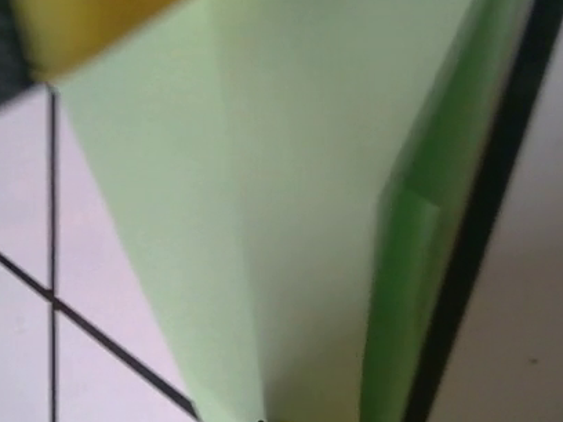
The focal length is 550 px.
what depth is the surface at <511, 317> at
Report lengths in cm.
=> Approximately 6.9 cm.
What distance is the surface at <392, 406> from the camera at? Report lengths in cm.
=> Approximately 8.1 cm.
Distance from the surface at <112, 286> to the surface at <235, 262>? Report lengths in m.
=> Approximately 0.041 m.
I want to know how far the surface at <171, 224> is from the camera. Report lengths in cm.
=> Approximately 10.6 cm.
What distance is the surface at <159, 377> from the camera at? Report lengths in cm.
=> Approximately 11.8 cm.
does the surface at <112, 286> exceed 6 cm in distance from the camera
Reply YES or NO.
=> YES.
